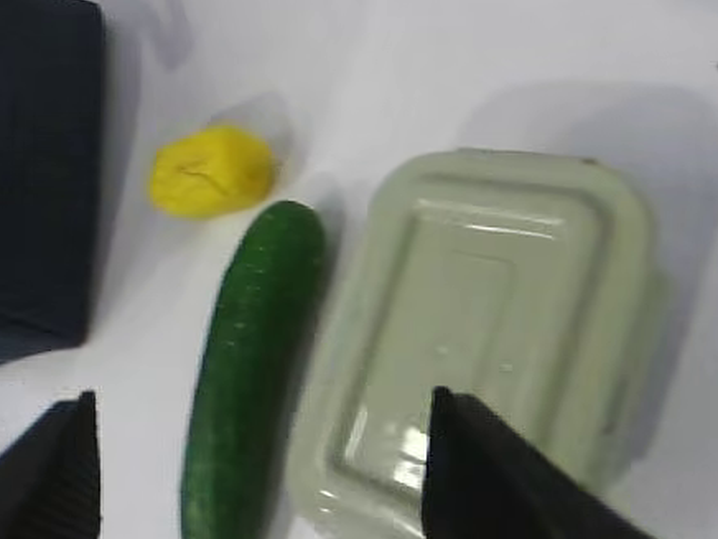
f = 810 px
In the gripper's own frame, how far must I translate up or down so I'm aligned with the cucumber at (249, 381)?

115 millimetres down

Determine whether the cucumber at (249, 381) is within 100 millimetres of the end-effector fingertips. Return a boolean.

false

